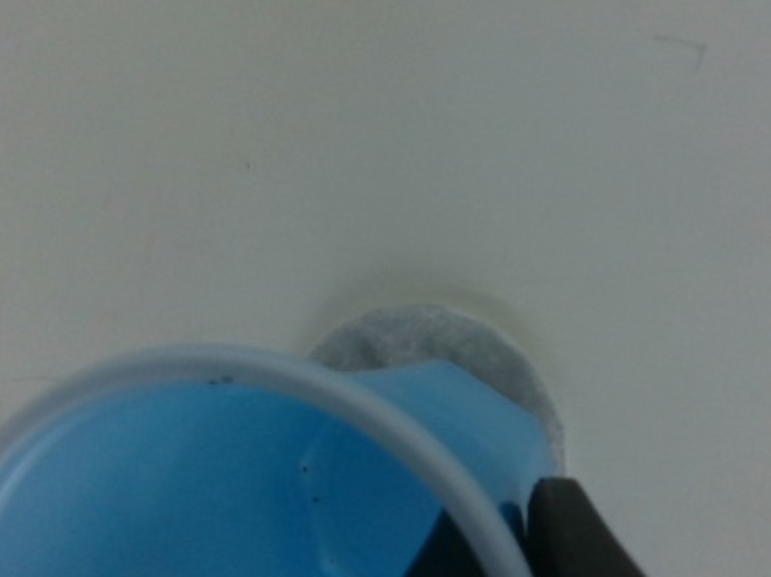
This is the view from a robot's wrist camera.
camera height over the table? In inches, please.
10.2 inches
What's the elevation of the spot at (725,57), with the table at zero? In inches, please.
0.0 inches
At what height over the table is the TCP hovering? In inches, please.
5.5 inches
